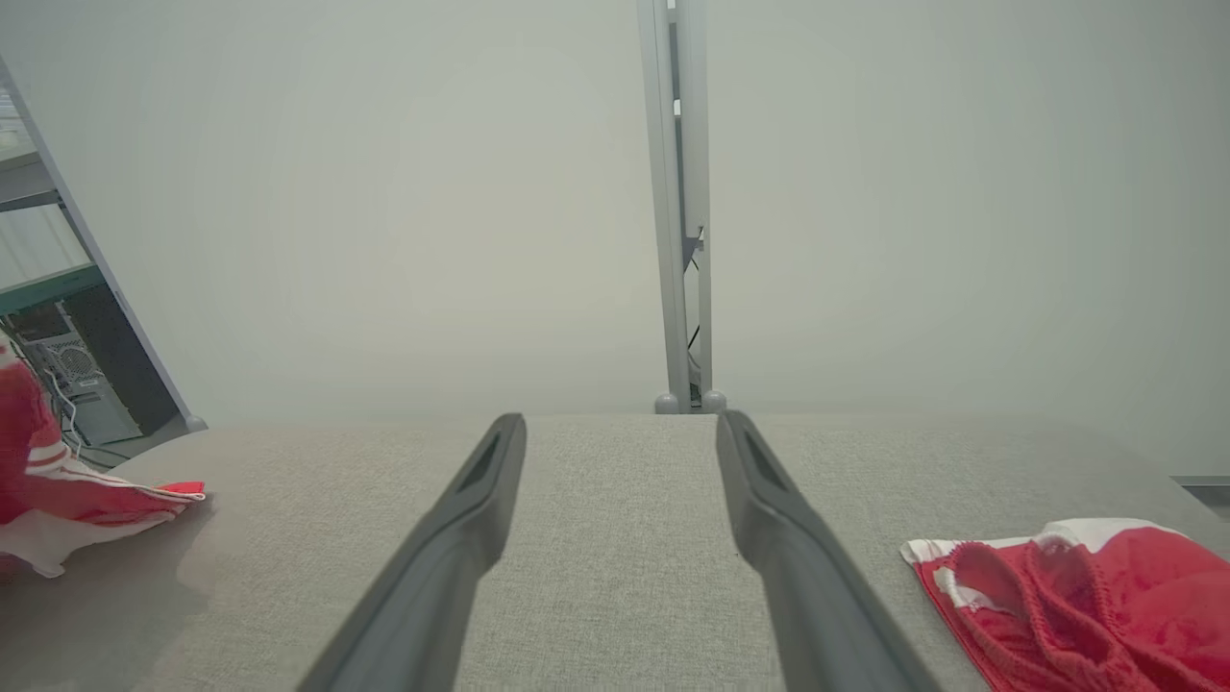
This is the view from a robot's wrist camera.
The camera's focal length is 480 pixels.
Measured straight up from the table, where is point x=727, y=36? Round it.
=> 14 in
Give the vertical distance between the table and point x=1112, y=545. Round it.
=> 1 in
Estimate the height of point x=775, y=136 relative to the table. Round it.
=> 10 in
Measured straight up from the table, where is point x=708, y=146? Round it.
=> 10 in
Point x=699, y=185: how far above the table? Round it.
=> 8 in
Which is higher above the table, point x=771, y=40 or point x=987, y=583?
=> point x=771, y=40
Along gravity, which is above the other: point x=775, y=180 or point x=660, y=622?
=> point x=775, y=180
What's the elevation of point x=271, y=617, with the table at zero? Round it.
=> 0 in
